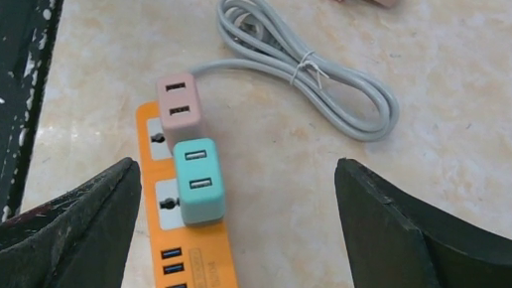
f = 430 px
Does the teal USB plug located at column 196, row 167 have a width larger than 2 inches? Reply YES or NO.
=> NO.
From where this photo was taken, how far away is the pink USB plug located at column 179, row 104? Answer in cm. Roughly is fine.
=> 27 centimetres.
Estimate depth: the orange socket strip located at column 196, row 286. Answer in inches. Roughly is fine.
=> 10 inches.
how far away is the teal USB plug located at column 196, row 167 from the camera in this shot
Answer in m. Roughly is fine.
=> 0.25 metres.
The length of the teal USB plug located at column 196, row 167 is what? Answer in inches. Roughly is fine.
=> 2 inches.
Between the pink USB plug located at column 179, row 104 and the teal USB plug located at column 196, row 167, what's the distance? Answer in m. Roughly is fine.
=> 0.04 metres.
